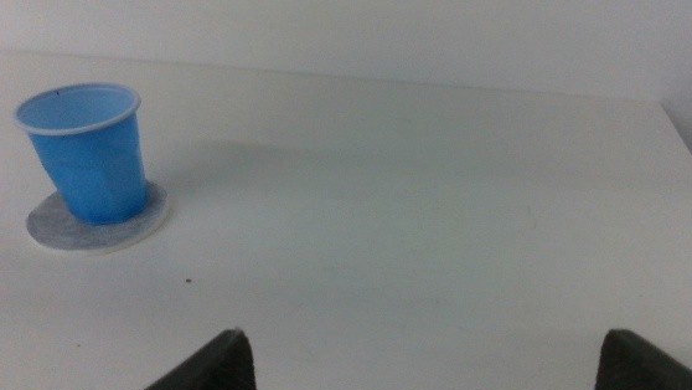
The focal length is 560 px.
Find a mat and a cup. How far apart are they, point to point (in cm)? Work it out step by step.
Mat: at (94, 236), depth ≈ 36.9 cm
Cup: at (87, 152), depth ≈ 33.9 cm
Difference in the image plane ≈ 5.3 cm
Depth difference = 36.9 - 33.9 = 3.0 cm
Total distance = sqrt(difference in the image plane^2 + depth difference^2) = sqrt(5.3^2 + 3.0^2) = 6.1 cm
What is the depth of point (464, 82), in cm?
60.8
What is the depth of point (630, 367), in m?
0.10
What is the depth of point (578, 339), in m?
0.32
